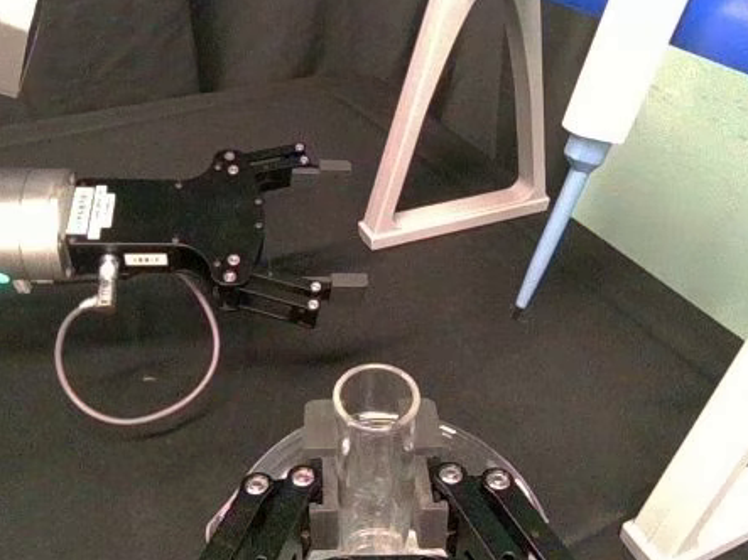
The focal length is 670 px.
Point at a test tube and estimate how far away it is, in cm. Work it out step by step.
Position in the image: (375, 397)
Opposite edges: (336, 459), (412, 459)
Size in pixels = 412 − 336 = 76 px
True size ≈ 1.6 cm
Distance from the camera = focal length × true size ÷ size in pixels = 670 × 1.6 ÷ 76 = 14.1 cm
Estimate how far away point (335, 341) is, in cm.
42.7
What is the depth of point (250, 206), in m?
0.348
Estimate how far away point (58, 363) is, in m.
0.329
